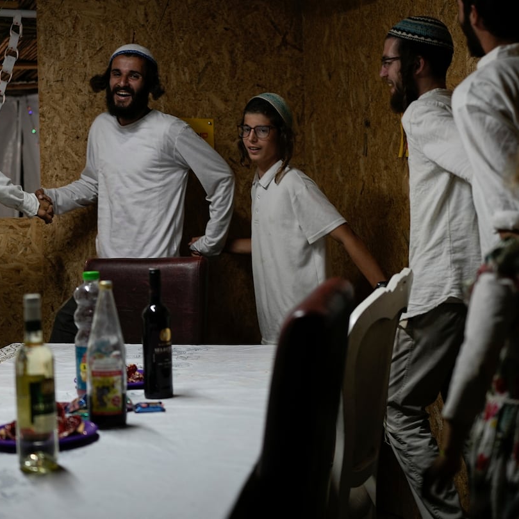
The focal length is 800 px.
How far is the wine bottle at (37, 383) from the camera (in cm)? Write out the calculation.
Edges: (34, 293), (38, 473)
Actual size: about 27.8 cm
Apparent size = sqrt((38 - 34)^2 + (473 - 293)^2) = 180 px
Depth = focal length * actual size / apparent size = 800 * 27.8 / 180 = 123.6 cm
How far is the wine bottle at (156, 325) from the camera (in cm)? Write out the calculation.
Edges: (156, 268), (158, 399)
Actual size: about 28.5 cm
Apparent size = sqrt((158 - 156)^2 + (399 - 268)^2) = 131 px
Depth = focal length * actual size / apparent size = 800 * 28.5 / 131 = 174.0 cm
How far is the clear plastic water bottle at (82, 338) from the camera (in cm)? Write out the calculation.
Edges: (87, 271), (78, 396)
Actual size: about 27.1 cm
Apparent size = sqrt((87 - 78)^2 + (396 - 271)^2) = 125 px
Depth = focal length * actual size / apparent size = 800 * 27.1 / 125 = 173.4 cm
